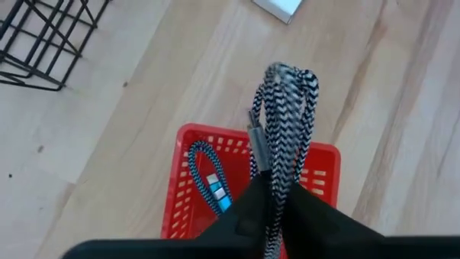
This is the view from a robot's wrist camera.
How far does the red basket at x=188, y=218 sit from the gripper fingertips (centimeters)? No need to be exact.
11 centimetres.
